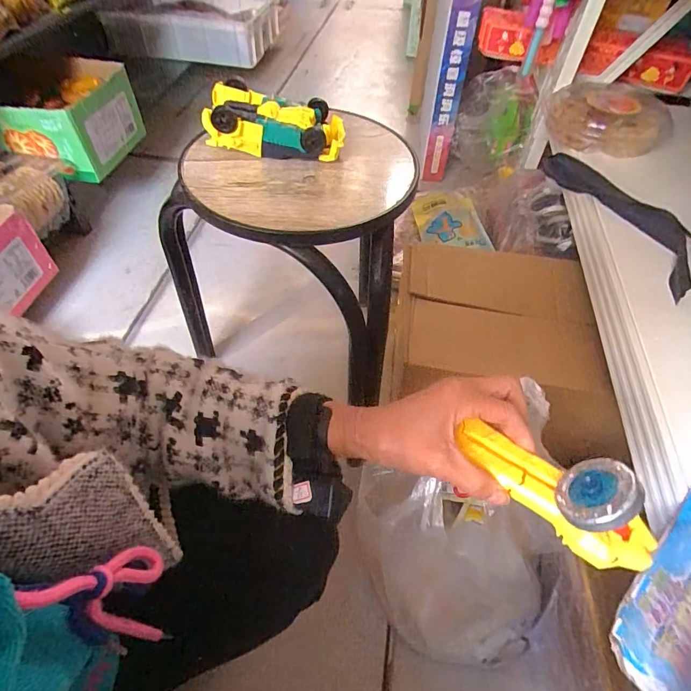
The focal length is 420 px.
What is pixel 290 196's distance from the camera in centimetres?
46.5

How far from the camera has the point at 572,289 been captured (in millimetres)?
641

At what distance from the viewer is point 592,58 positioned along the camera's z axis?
34.04 inches

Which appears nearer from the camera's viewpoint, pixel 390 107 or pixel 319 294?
pixel 319 294

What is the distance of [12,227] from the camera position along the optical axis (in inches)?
31.51

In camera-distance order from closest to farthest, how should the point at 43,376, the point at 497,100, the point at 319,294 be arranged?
1. the point at 43,376
2. the point at 319,294
3. the point at 497,100

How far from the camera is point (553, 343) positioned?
23.81 inches

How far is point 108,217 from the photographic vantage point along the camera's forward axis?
3.664 feet

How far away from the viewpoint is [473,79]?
3.757 ft

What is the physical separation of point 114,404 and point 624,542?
13.72 inches

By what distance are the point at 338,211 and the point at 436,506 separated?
0.31m

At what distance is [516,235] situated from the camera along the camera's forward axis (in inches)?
32.32

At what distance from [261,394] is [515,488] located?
0.20 m

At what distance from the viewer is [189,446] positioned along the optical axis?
1.086 ft

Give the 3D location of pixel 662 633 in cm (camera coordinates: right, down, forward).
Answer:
(22.6, 20.6, 30.1)

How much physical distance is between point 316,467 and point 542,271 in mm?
527

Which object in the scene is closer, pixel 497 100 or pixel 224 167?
pixel 224 167

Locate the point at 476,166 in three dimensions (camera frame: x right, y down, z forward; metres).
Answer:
(0.402, -0.547, 1.288)

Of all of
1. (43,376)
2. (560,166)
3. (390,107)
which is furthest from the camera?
(390,107)

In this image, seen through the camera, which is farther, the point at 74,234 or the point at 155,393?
the point at 74,234

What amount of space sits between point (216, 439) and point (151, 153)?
1253mm

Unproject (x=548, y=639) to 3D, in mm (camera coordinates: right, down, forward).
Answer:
(249, 360, 515)

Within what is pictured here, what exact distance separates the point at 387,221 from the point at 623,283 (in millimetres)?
316
